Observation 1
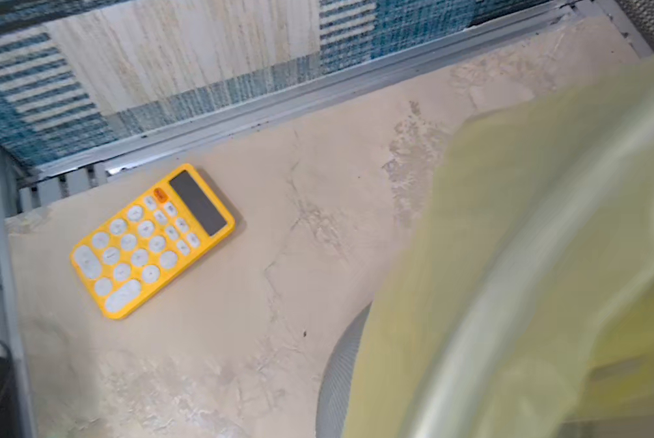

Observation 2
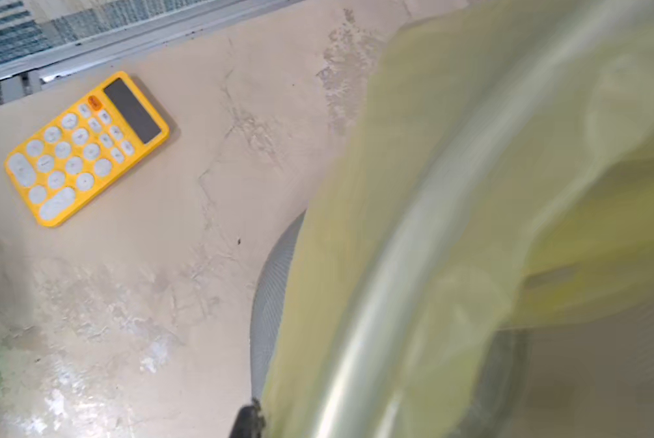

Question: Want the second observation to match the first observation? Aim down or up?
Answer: up

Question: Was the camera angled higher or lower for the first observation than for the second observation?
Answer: higher

